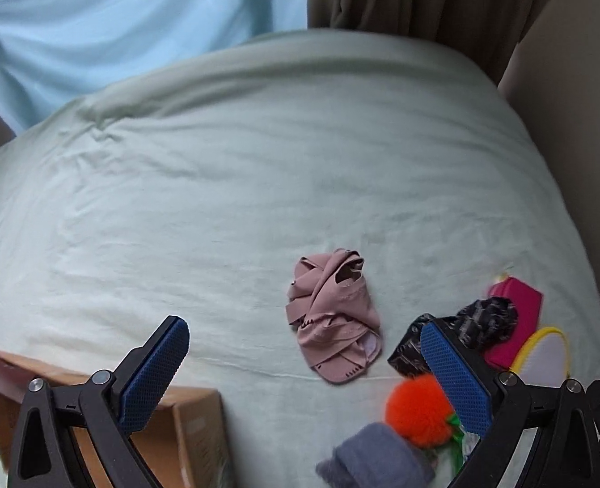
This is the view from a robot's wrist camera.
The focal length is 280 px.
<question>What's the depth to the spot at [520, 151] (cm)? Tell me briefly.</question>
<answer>From the lens, the spot at [520, 151] is about 33.7 centimetres away.</answer>
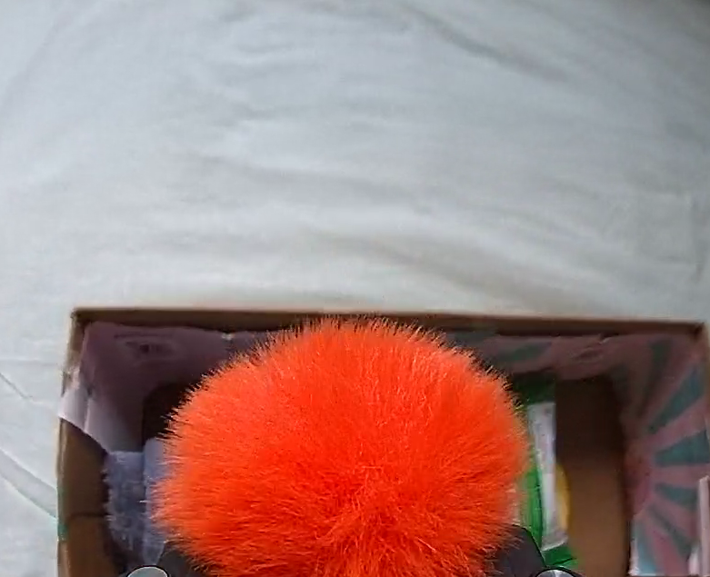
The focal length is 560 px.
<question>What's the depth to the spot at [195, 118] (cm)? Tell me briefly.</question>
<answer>From the lens, the spot at [195, 118] is about 36.2 centimetres away.</answer>
